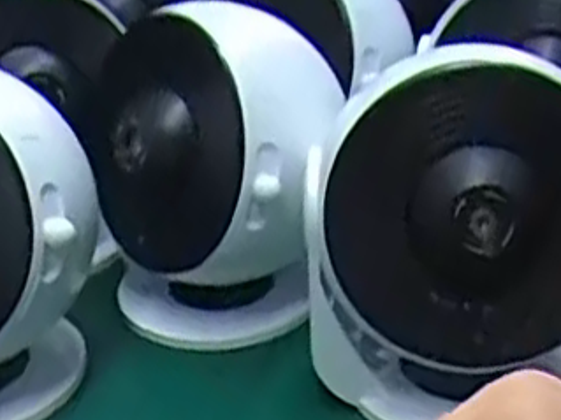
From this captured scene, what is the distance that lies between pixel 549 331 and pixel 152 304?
0.167 m

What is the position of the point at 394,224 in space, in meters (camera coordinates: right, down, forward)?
(0.037, 0.005, 0.330)

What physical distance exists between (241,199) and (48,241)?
68 mm

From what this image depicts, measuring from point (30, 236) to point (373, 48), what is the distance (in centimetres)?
17.8

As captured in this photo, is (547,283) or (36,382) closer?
(547,283)

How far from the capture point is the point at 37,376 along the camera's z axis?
0.380 m

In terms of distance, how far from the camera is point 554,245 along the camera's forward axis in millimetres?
314

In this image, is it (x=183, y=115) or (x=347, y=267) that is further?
(x=183, y=115)

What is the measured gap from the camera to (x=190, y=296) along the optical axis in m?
0.418

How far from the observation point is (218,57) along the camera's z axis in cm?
35.9

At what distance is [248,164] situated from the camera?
1.161 feet

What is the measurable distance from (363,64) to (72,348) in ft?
0.550

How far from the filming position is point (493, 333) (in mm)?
325

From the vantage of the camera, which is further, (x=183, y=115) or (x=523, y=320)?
(x=183, y=115)

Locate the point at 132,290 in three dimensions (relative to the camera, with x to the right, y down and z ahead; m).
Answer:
(-0.061, 0.034, 0.426)

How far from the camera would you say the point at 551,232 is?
12.34 inches

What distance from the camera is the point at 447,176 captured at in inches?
12.59

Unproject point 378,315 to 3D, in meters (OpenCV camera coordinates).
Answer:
(0.032, 0.034, 0.327)

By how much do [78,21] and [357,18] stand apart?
0.120 metres

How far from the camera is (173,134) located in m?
0.383

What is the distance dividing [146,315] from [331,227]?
0.118m
